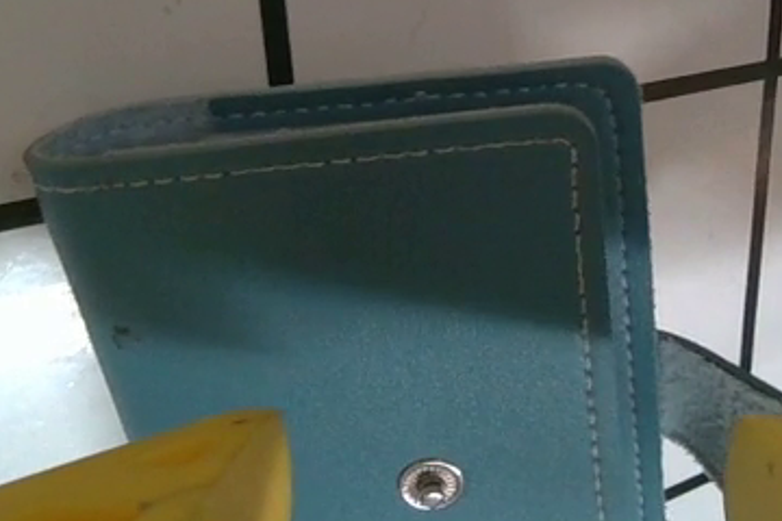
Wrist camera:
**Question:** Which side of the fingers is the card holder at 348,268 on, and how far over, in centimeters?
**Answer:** 1.9 cm to the left

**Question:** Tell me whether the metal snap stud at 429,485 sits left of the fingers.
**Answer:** yes

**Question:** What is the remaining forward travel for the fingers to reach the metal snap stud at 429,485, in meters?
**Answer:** 0.015 m

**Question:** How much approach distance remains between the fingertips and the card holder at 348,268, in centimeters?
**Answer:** 1.6 cm

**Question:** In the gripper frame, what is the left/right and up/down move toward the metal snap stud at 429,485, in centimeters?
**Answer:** 1.1 cm to the left; 2.1 cm down

